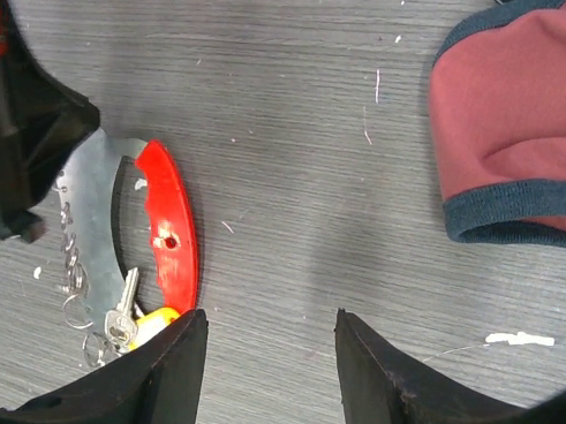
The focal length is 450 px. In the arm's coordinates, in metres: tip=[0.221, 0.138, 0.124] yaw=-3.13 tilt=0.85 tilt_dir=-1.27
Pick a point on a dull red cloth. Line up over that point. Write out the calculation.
Dull red cloth: at (540, 100)
Spot straight below the gripper: (333, 284)
Offset right in the picture ≈ 0.098 m
Offset up in the picture ≈ 0.090 m
Picture right, in the arm's axes = (cos(yaw), sin(yaw)) = (cos(-3.13), sin(-3.13)) = (-1.000, -0.012)
Picture up, in the arm's axes = (-sin(yaw), cos(yaw)) = (0.012, -1.000)
Move = offset right × picture right + offset up × picture up = 0.098 × (-1.000, -0.012) + 0.090 × (0.012, -1.000) = (-0.097, -0.091) m
Target = tip + move = (0.221, 0.138) + (-0.097, -0.091) = (0.124, 0.047) m
Length of the move = √((-0.097)² + (-0.091)²) = 0.133 m
Lined up already (within 0.02 m)? 0.133 ≥ 0.02, so no
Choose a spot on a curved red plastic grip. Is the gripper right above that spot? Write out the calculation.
Curved red plastic grip: at (173, 243)
Spot straight below the gripper: (333, 284)
Offset right in the picture ≈ -0.093 m
Offset up in the picture ≈ 0.023 m
Picture right, in the arm's axes = (cos(yaw), sin(yaw)) = (cos(-3.13), sin(-3.13)) = (-1.000, -0.012)
Picture up, in the arm's axes = (-sin(yaw), cos(yaw)) = (0.012, -1.000)
Move = offset right × picture right + offset up × picture up = -0.093 × (-1.000, -0.012) + 0.023 × (0.012, -1.000) = (0.093, -0.022) m
Target = tip + move = (0.221, 0.138) + (0.093, -0.022) = (0.314, 0.116) m
Length of the move = √(0.093² + (-0.022)²) = 0.096 m
Lined up (within 0.02 m)? 0.096 ≥ 0.02, so no
